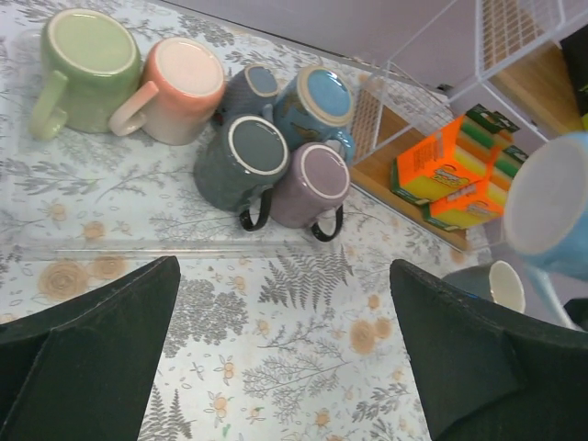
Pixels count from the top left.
Given that the dark grey-green mug near (240, 167) won't move, must the green mug near (90, 57) go left or right to reach it?
=> Right
which way should the gripper go, right or left, to give the pink mug near (178, 96) more room?
=> Right
To get the green mug near (90, 57) onto the purple mug near (313, 188), is the required image direction down or up?
=> Down
Based on the image, should the gripper go left or right to approach the blue butterfly mug near (310, 110)?
=> Right
Could you check if the pink mug near (178, 96) is to the left or right of the purple mug near (313, 188) in this image?
=> Left
Would going 100 millimetres forward leave the gripper's fingertips short of the green mug near (90, 57)? (yes/no)
=> Yes
Tell me if the dark grey-green mug near (240, 167) is up or down from the green mug near (90, 57) in this photo.
=> Down
If the gripper were moved 300 millimetres forward, would its fingertips pass beyond the dark grey-green mug near (240, 167)? (yes/no)
=> Yes
